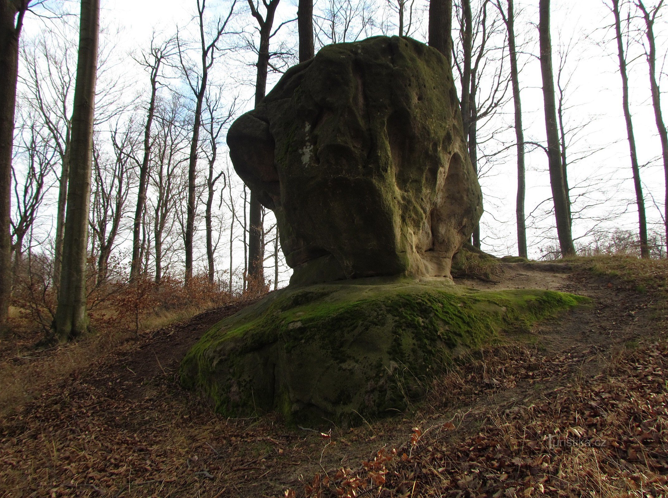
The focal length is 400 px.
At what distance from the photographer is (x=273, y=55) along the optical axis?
13.1 m

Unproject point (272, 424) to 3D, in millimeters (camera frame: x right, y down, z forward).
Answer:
(-650, 1858, 4272)

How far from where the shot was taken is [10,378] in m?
5.69

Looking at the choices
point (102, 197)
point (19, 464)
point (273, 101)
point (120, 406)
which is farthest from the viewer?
point (102, 197)

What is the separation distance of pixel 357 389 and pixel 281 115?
4018 mm

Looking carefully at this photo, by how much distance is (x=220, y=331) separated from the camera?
6105 millimetres

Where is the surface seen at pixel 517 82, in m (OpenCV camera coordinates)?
(6.92, -6.29, 15.28)

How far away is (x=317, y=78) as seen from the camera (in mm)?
5400

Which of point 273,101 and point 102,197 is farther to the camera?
point 102,197

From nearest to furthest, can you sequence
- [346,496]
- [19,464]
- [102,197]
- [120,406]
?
[346,496] → [19,464] → [120,406] → [102,197]

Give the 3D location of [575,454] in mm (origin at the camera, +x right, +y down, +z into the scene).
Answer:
(1321, 1127, 2214)

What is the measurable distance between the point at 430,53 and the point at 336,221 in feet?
10.6

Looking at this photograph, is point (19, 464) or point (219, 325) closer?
point (19, 464)

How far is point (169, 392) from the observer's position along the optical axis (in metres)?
5.54

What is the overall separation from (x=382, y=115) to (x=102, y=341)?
6.23 m

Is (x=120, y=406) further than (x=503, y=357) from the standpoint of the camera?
Yes

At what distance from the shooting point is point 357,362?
4.09 m

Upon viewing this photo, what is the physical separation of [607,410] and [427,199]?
404 centimetres

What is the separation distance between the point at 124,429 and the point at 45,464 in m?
0.84

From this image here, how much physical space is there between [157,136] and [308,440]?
18.8 m

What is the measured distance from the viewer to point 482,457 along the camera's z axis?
2.45m

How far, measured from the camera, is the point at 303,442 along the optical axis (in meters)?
3.75

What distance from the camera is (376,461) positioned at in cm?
264
